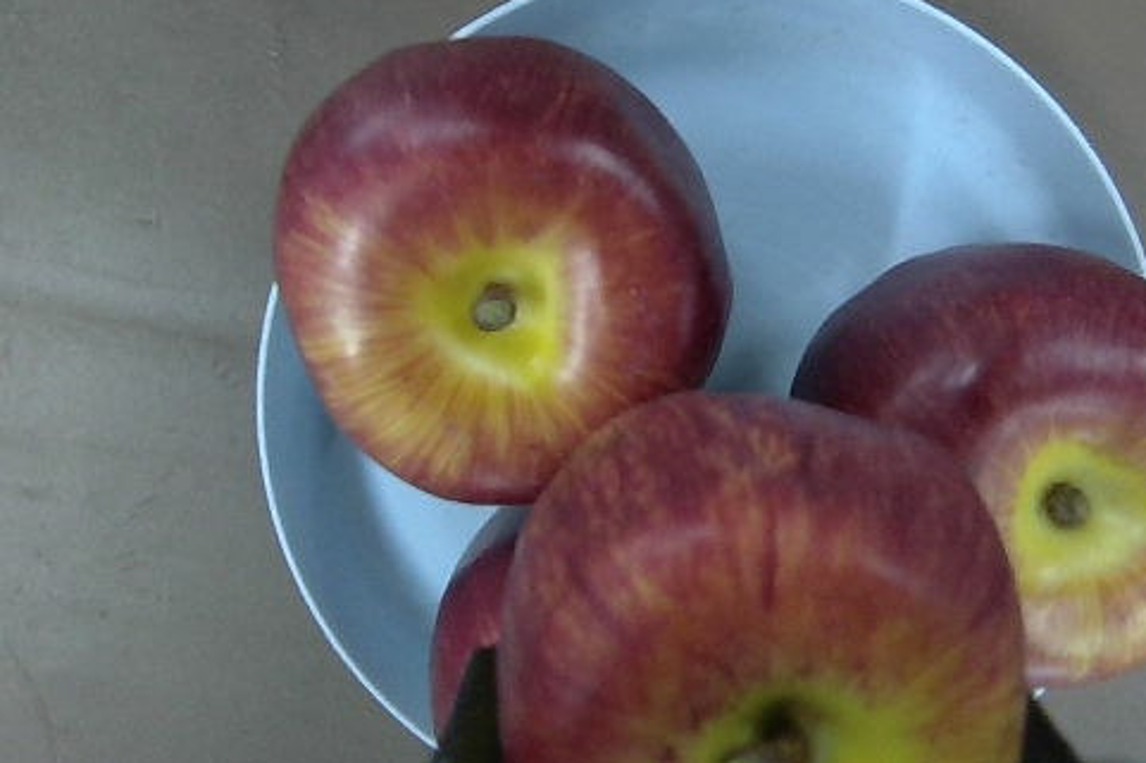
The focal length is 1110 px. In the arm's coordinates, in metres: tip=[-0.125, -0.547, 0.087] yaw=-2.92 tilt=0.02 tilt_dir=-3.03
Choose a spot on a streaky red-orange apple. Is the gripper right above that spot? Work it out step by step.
Streaky red-orange apple: at (501, 258)
Going straight down, the gripper lands at: (735, 702)
Gap right in the image ≈ -0.033 m
Gap up in the image ≈ 0.065 m
Image right, in the arm's axes = (cos(yaw), sin(yaw)) = (cos(-2.92), sin(-2.92)) = (-0.976, -0.220)
Image up, in the arm's axes = (-sin(yaw), cos(yaw)) = (0.220, -0.976)
Move = gap right × image right + gap up × image up = -0.033 × (-0.976, -0.220) + 0.065 × (0.220, -0.976) = (0.047, -0.056) m
New position = tip + move = (-0.125, -0.547) + (0.047, -0.056) = (-0.078, -0.603) m
Distance to move = √(0.047² + (-0.056)²) = 0.073 m
Lined up (within 0.02 m)? 0.073 ≥ 0.02, so no
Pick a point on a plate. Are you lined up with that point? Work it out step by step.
Plate: at (863, 132)
Going straight down, the gripper lands at: (735, 702)
Gap right in the image ≈ 0.034 m
Gap up in the image ≈ 0.085 m
Image right, in the arm's axes = (cos(yaw), sin(yaw)) = (cos(-2.92), sin(-2.92)) = (-0.976, -0.220)
Image up, in the arm's axes = (-sin(yaw), cos(yaw)) = (0.220, -0.976)
Move = gap right × image right + gap up × image up = 0.034 × (-0.976, -0.220) + 0.085 × (0.220, -0.976) = (-0.014, -0.090) m
New position = tip + move = (-0.125, -0.547) + (-0.014, -0.090) = (-0.139, -0.637) m
Distance to move = √((-0.014)² + (-0.090)²) = 0.091 m
Lined up (within 0.02 m)? 0.091 ≥ 0.02, so no
